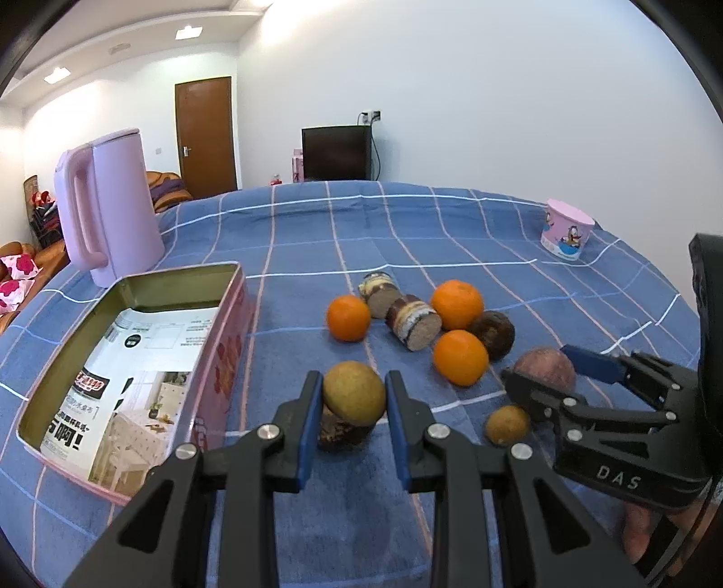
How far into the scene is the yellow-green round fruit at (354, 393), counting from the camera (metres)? around 0.102 metres
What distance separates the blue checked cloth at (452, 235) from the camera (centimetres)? around 40.7 centimetres
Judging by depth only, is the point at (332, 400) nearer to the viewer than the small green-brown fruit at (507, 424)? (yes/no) yes
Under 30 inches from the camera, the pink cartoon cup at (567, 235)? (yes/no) yes
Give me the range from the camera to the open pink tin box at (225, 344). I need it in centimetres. around 16.5 centimetres
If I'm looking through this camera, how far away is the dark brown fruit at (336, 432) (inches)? around 4.8 inches
